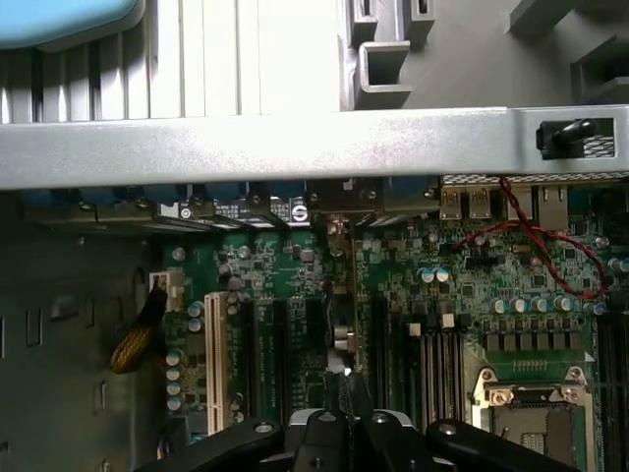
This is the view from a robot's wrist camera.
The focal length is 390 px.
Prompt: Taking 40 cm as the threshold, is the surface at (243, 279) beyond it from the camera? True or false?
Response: false

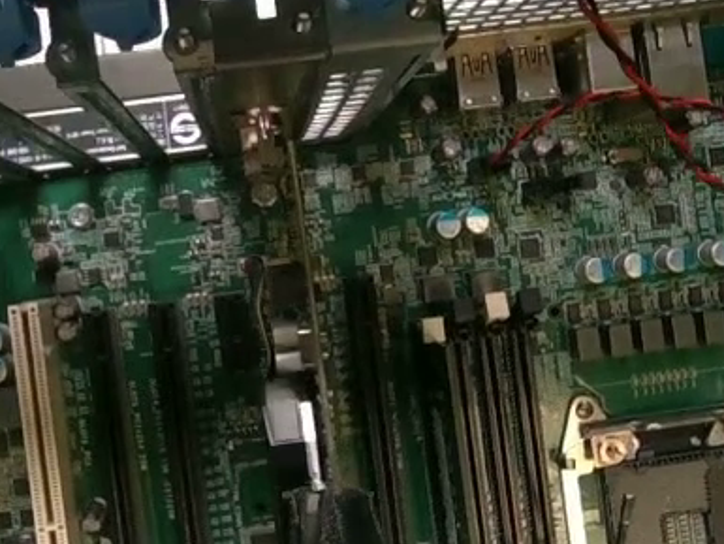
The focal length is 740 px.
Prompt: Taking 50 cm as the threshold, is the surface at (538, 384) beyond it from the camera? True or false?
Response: false

